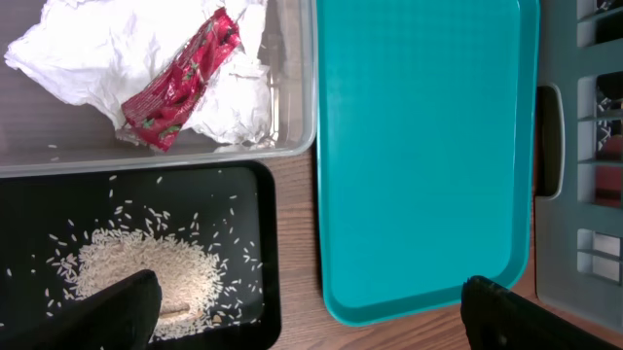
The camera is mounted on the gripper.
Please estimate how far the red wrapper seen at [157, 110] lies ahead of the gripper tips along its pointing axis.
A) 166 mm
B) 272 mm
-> A)
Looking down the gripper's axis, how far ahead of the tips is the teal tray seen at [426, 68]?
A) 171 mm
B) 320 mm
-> B)
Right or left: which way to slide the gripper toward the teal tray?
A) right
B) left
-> A)
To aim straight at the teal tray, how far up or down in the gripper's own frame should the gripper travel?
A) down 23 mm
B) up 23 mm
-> B)
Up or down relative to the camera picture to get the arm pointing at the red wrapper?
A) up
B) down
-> A)
